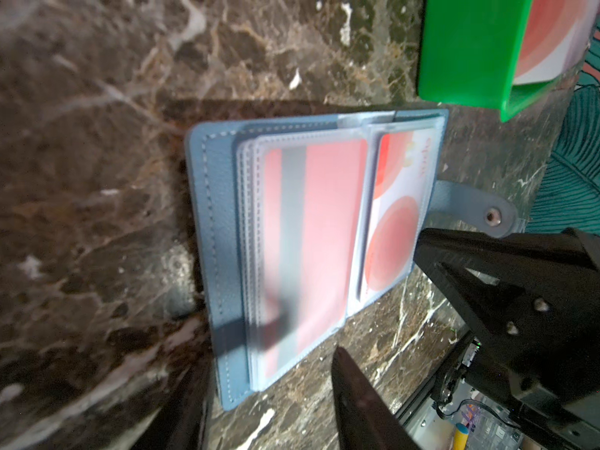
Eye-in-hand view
What planar move lines the claw up with the green tray seen at (x=474, y=32), no forward motion?

For the TCP to aim directly at the green tray seen at (x=474, y=32), the required in-plane correction is 82 mm right and 105 mm up.

How far forward is the green tray seen at (x=474, y=32), measured from the fingertips along where the gripper points?

Moving straight along its axis, the tool tip reaches the level of the green tray seen at (x=474, y=32) after 59 mm.

